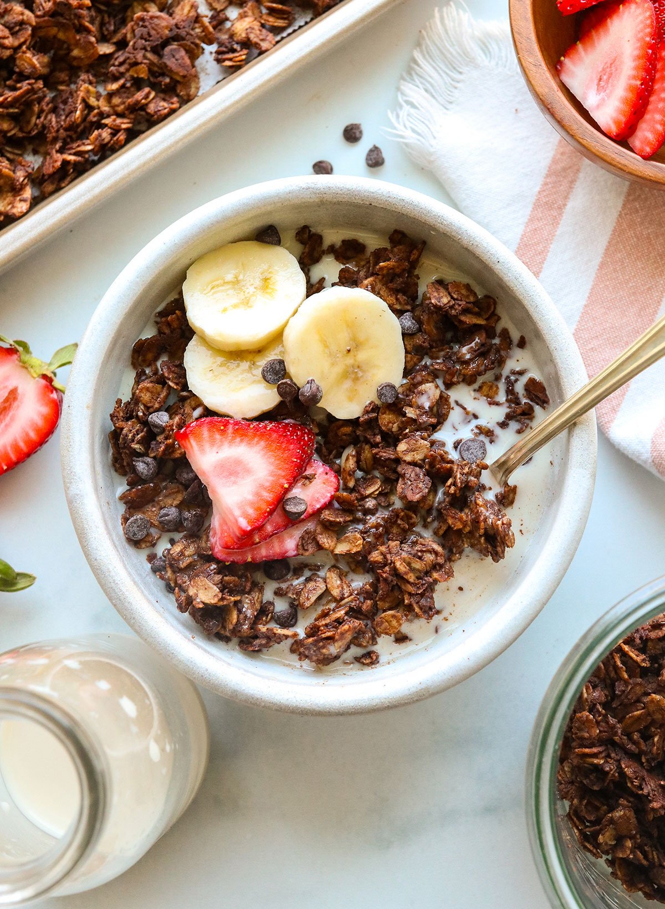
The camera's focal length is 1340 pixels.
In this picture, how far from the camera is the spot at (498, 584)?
14.3 in
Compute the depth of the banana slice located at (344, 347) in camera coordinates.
14.2 in
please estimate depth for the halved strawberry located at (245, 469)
13.8 in
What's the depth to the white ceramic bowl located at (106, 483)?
14.2 in
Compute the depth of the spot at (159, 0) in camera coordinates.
15.5 in
